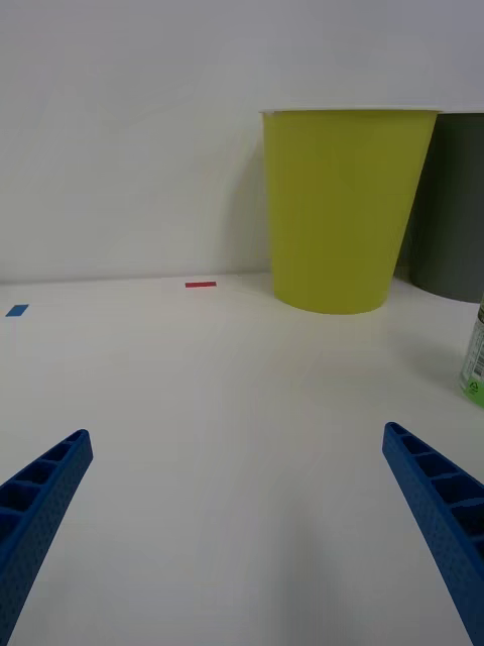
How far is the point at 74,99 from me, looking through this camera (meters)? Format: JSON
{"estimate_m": 0.502}

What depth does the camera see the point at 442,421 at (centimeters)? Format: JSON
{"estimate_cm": 31.7}

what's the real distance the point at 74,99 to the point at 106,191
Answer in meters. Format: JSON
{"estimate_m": 0.116}

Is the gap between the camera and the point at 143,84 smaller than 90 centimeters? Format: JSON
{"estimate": true}

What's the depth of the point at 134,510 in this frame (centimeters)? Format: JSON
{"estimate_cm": 24.7}

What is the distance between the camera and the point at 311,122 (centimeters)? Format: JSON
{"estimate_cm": 38.8}

